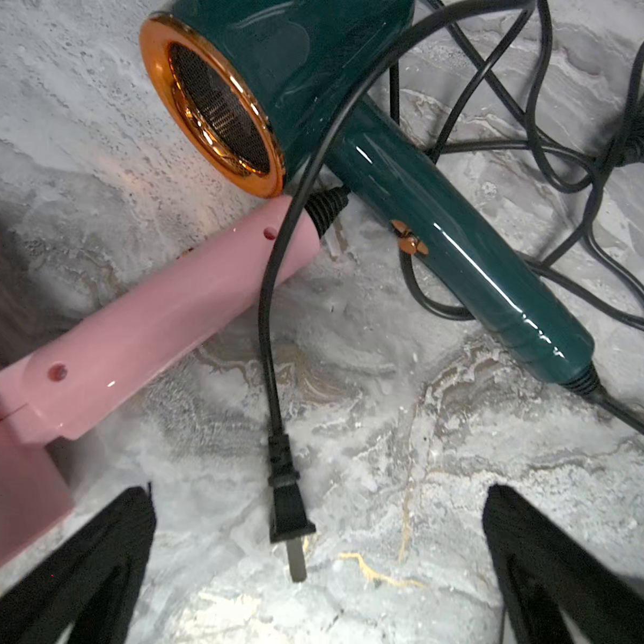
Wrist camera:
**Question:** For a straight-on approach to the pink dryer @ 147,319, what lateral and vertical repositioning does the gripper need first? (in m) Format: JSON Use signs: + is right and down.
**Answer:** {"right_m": -0.067, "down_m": -0.021}

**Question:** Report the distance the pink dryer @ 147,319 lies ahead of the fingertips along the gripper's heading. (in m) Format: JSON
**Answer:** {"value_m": 0.059}

